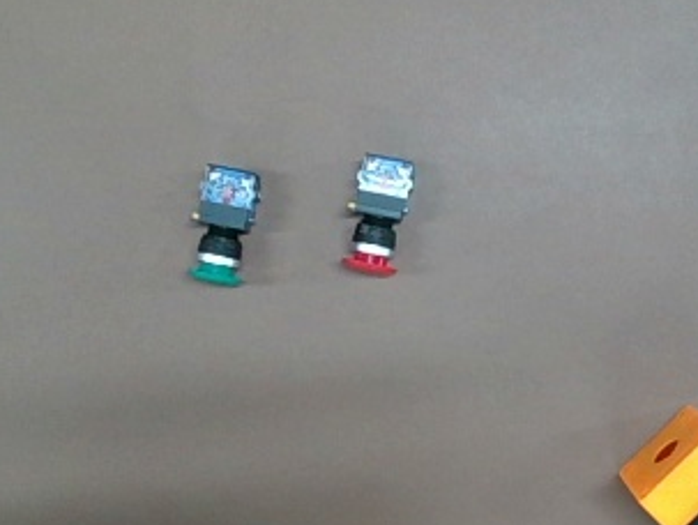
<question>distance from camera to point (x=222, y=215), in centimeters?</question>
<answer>roughly 61.5 cm</answer>
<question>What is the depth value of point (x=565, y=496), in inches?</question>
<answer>roughly 24.7 in</answer>
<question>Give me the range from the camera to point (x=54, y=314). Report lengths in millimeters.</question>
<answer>roughly 658 mm</answer>
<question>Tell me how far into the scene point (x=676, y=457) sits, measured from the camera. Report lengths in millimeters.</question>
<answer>roughly 561 mm</answer>
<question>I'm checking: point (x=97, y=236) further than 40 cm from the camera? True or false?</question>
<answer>true</answer>
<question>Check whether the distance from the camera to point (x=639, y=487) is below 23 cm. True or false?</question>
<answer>false</answer>
